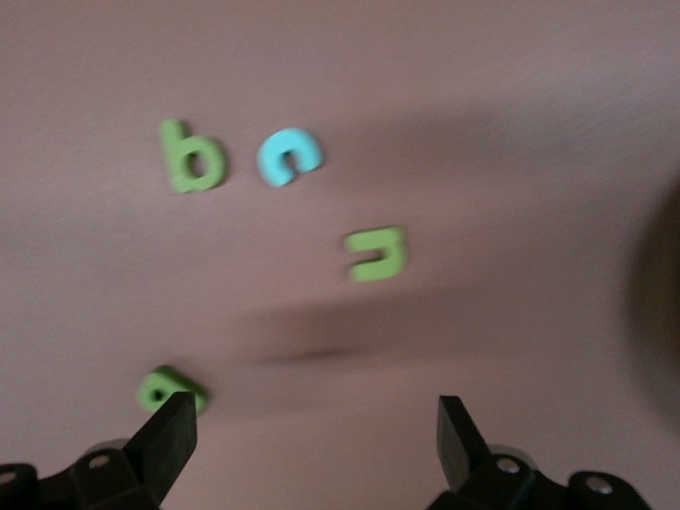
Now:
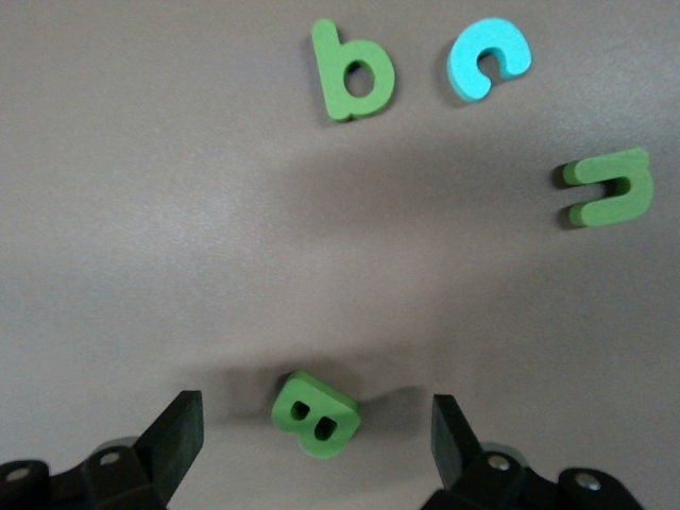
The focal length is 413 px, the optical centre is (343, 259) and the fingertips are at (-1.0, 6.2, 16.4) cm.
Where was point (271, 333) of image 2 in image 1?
[137, 338]
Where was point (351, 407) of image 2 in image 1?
[198, 394]
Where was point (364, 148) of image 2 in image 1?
[200, 213]
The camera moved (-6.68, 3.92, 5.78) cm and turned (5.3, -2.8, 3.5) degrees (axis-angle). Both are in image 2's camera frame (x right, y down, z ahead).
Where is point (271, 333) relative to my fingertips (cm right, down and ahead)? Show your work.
In image 1: (137, 338)
Lens distortion: small
Without the rotation = (137, 338) rotated by (-5.3, 2.8, -3.5) degrees = (163, 388)
Parallax in x = 163 − 271 = -108 px
Pixels from centre = 163 − 343 = -180 px
Depth = (focal length × move right − pixels from centre × move ahead) ÷ parallax = (413 × (-6.68) − (-180) × 5.78) ÷ (-108) = (-2758.84 − (-1040.4)) ÷ (-108) = -1718.44 ÷ (-108) = 15.9 cm
Right of the camera = (x − centre x) × depth ÷ focal length = (271 − 343) × 15.9 ÷ 413 = -2.8 cm
Down from the camera = (y − centre y) × depth ÷ focal length = (333 − 259) × 15.9 ÷ 413 = 2.8 cm
From the fingertips = (right, down, depth) − fingertips = (-2.8, 2.8, 15.9) − (-1.0, 6.2, 16.4) = (-1.8, -3.4, -0.5) cm
Is that point where the fingertips would close? no
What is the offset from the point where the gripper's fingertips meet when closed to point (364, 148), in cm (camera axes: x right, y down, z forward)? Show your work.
In image 1: (200, 213)
Lens distortion: small
Without the rotation = (200, 213) rotated by (-5.3, 2.8, -3.5) degrees = (222, 260)
Parallax in x = 222 − 364 = -142 px
Pixels from centre = 222 − 343 = -121 px
Depth = (focal length × move right − pixels from centre × move ahead) ÷ parallax = (413 × (-6.68) − (-121) × 5.78) ÷ (-142) = (-2758.84 − (-699.38)) ÷ (-142) = -2059.46 ÷ (-142) = 14.5 cm
Right of the camera = (x − centre x) × depth ÷ focal length = (364 − 343) × 14.5 ÷ 413 = 0.7 cm
Down from the camera = (y − centre y) × depth ÷ focal length = (148 − 259) × 14.5 ÷ 413 = -3.9 cm
From the fingertips = (right, down, depth) − fingertips = (0.7, -3.9, 14.5) − (-1.0, 6.2, 16.4) = (1.7, -10.1, -1.9) cm
Is that point where the fingertips would close? no
